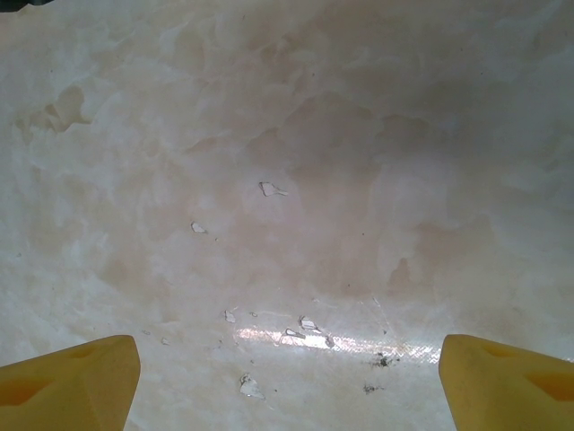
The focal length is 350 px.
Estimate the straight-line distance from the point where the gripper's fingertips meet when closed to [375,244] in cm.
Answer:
8.5

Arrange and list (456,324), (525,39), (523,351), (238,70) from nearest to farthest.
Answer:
(523,351)
(525,39)
(456,324)
(238,70)

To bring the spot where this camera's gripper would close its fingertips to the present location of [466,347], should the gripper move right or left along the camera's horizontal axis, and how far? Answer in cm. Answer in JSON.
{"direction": "right", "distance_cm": 4.1}

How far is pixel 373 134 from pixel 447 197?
0.042m

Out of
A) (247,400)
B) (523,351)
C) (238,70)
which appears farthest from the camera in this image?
(247,400)

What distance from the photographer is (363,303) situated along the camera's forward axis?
0.170 meters

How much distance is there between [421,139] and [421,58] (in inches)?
1.32

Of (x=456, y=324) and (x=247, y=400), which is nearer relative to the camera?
(x=456, y=324)

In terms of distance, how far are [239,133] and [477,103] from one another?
0.112 meters

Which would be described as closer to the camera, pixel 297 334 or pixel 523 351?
pixel 523 351

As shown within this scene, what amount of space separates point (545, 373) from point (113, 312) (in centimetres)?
24.5

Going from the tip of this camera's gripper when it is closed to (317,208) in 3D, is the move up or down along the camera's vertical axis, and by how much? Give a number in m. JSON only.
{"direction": "up", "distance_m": 0.041}

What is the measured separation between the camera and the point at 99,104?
0.734 feet

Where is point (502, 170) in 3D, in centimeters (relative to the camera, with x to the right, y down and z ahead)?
(8.7, -2.0, 14.1)

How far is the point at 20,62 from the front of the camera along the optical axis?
24.9cm

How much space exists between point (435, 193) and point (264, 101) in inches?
3.68

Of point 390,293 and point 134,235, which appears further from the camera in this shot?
point 134,235

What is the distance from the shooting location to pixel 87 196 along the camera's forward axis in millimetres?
238

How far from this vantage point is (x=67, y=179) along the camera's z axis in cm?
24.4

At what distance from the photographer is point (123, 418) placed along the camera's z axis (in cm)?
8.7

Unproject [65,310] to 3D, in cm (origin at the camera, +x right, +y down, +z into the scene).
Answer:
(-16.7, 6.8, 26.3)

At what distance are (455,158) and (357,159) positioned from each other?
0.135 ft

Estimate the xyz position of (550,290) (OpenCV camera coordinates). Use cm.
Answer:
(10.5, 2.8, 13.9)

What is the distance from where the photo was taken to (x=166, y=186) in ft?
0.688

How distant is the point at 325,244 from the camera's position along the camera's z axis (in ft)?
0.573

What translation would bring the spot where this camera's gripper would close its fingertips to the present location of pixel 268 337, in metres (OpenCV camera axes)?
(-0.011, 0.029, 0.101)

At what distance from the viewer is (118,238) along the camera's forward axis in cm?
23.1
